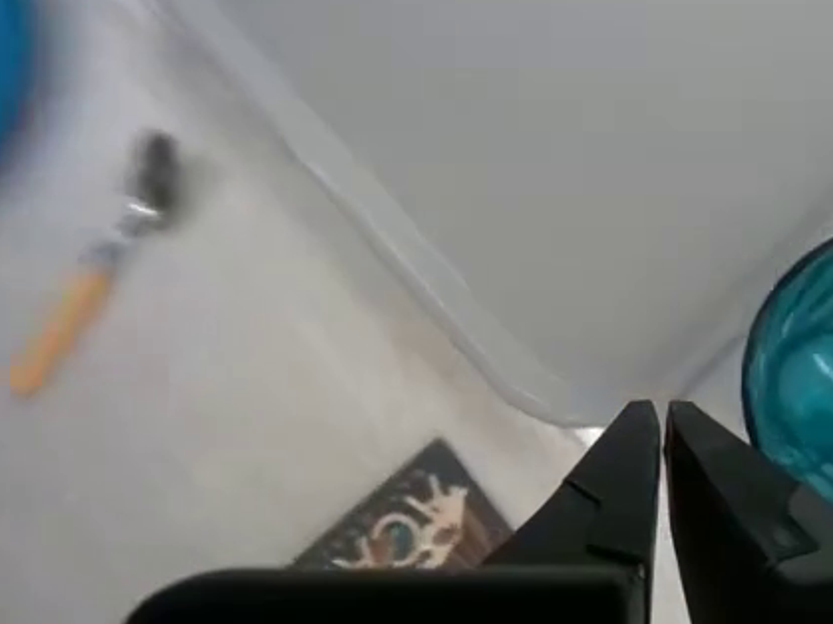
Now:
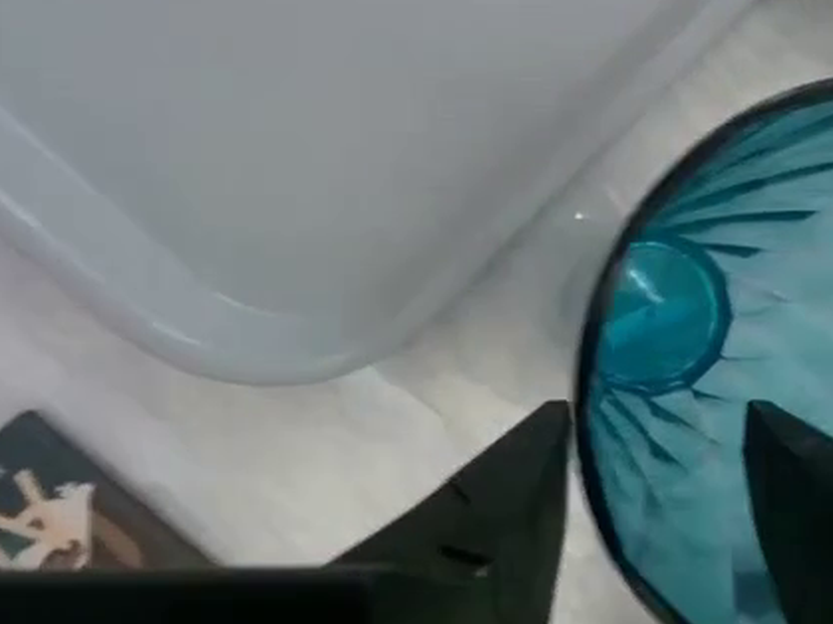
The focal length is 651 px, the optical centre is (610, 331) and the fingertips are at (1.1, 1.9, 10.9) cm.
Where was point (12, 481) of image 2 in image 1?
[427, 480]
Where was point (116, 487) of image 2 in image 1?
[479, 492]
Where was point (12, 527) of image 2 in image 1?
[423, 510]
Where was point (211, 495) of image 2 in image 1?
[532, 501]
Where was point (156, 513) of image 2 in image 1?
[497, 512]
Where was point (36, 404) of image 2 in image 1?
[442, 433]
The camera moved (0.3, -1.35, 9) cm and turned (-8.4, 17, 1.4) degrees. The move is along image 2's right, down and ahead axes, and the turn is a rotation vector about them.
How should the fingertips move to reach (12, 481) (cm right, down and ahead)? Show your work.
Same point in image 1: (427, 480)
Lens distortion: small
Corrected for the turn = (427, 480) rotated by (8.4, -17, -1.4) degrees = (203, 403)
Disparity in x = 203 - 12 = 191 px
Pixels from centre = 203 - 610 = -407 px
Depth = (focal length * move right - pixels from centre * move ahead) / disparity = (651 * 0.3 - (-407) * 9) / 191 = (195.3 - (-3663)) / 191 = 3858.3 / 191 = 20.2 cm
Right of the camera: about -18.8 cm
Down from the camera: about 4.8 cm
Offset = (right, down, depth) - fingertips = (-18.8, 4.8, 20.2) - (1.1, 1.9, 10.9) = (-19.9, 2.9, 9.3) cm
Between the fingers? no
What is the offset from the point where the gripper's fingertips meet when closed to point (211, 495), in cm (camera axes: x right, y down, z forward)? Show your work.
Same point in image 1: (532, 501)
Lens distortion: small
Corrected for the turn = (532, 501) rotated by (8.4, -17, -1.4) degrees = (331, 416)
Disparity in x = 331 - 211 = 120 px
Pixels from centre = 331 - 610 = -279 px
Depth = (focal length * move right - pixels from centre * move ahead) / disparity = (651 * 0.3 - (-279) * 9) / 120 = (195.3 - (-2511)) / 120 = 2706.3 / 120 = 22.6 cm
Right of the camera: about -14.1 cm
Down from the camera: about 5.8 cm
Offset = (right, down, depth) - fingertips = (-14.1, 5.8, 22.6) - (1.1, 1.9, 10.9) = (-15.2, 3.9, 11.7) cm
Between the fingers? no
